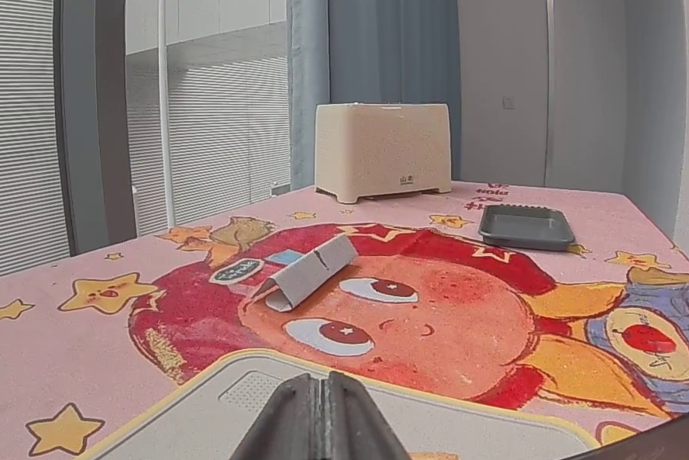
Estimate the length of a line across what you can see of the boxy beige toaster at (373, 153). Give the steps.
Physical size ≈ 24.6 cm
Opposite edges: (315, 153), (450, 153)
Size in the image = 450 − 315 = 135 px
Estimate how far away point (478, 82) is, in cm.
256.3
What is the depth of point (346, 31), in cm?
113.7
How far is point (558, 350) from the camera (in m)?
0.212
